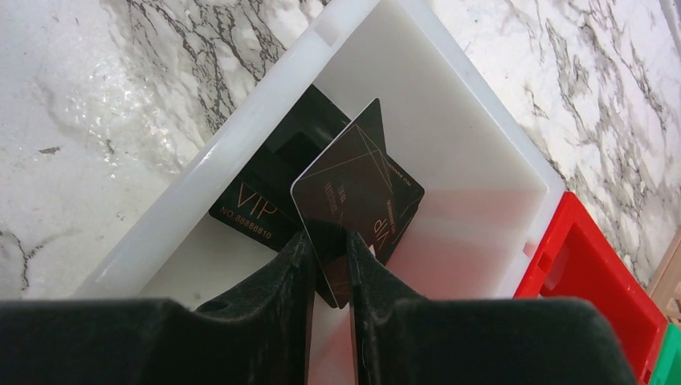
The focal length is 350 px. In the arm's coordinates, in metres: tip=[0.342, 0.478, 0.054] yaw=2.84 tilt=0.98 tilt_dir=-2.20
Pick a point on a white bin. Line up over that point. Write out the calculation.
White bin: pixel (377, 50)
Spot straight below the gripper: (330, 238)
Offset right in the image ~ 0.006 m
Offset up in the image ~ 0.071 m
Image right, in the arm's axes = (cos(yaw), sin(yaw)) = (cos(2.84), sin(2.84)) = (-0.955, 0.297)
Image up, in the arm's axes = (-sin(yaw), cos(yaw)) = (-0.297, -0.955)
Move = offset right * image right + offset up * image up = 0.006 * (-0.955, 0.297) + 0.071 * (-0.297, -0.955) = (-0.027, -0.066) m
Target = tip + move = (0.342, 0.478) + (-0.027, -0.066) = (0.315, 0.412) m
Distance to move = sqrt((-0.027)**2 + (-0.066)**2) = 0.071 m
Lined up before the move (within 0.02 m)? 0.071 >= 0.02, so no
